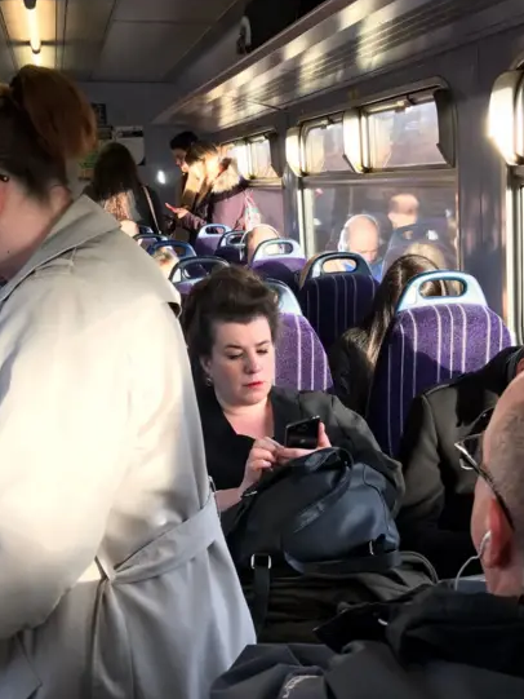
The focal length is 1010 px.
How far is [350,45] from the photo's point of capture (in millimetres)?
5698

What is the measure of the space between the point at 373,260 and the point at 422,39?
8.20 feet

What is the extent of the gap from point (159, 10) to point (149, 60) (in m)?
4.05

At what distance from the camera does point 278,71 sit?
7021 mm

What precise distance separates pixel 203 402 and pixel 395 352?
1.03 meters

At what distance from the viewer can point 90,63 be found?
13644mm

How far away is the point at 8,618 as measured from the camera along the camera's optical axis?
1406mm

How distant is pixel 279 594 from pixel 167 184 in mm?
14972

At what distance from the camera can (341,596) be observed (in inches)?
84.9

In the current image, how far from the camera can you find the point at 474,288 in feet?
13.1

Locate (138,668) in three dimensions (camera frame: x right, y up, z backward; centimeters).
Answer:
(-19, -50, -156)

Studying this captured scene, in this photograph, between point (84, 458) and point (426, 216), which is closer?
point (84, 458)

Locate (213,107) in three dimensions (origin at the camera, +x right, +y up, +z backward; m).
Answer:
(-0.51, 2.55, -10.81)

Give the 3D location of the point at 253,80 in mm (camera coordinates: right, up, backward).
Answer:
(-66, 2039, -7782)

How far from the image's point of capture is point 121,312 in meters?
1.47

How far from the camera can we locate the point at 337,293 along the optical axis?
558cm

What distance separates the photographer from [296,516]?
7.26 ft

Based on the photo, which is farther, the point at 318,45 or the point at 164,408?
the point at 318,45

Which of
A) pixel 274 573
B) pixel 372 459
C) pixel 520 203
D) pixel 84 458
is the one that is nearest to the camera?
pixel 84 458

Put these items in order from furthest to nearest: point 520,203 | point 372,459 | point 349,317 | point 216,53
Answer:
point 216,53 → point 349,317 → point 520,203 → point 372,459

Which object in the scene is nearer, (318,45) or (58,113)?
(58,113)

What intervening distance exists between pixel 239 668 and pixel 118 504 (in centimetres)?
34

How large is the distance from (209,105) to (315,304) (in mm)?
5603
